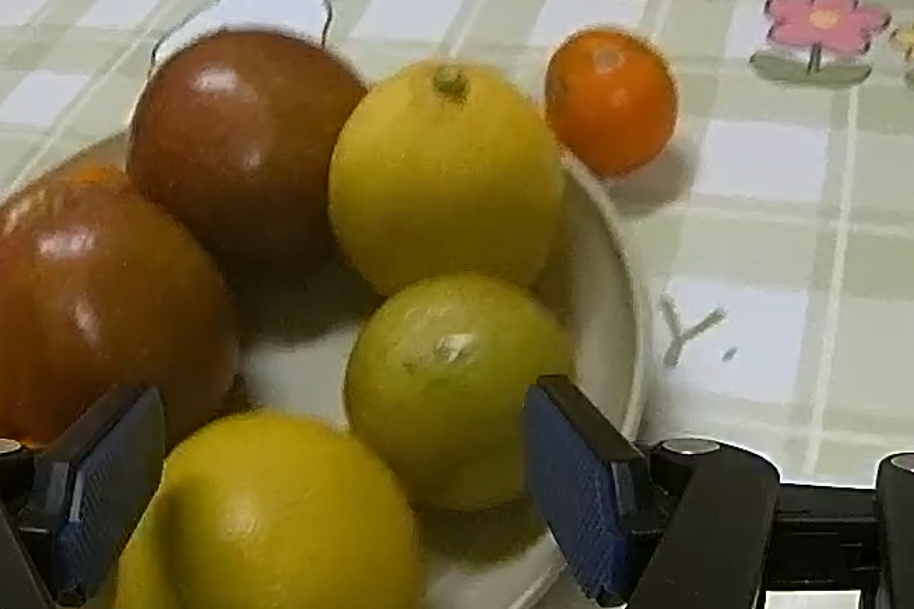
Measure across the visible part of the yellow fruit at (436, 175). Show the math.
True size: about 5.1 cm
Edges: (329, 181), (560, 169)
Apparent size = sqrt((560 - 329)^2 + (181 - 169)^2) = 231 px
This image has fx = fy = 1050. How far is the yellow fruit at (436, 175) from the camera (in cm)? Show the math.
Distance from the camera = focal length * true size / apparent size = 1050 * 5.1 / 231 = 23.2 cm
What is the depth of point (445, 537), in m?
0.203
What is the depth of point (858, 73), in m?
0.283
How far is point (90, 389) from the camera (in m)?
0.209
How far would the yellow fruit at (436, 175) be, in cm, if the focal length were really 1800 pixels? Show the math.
Distance from the camera = focal length * true size / apparent size = 1800 * 5.1 / 231 = 39.7 cm
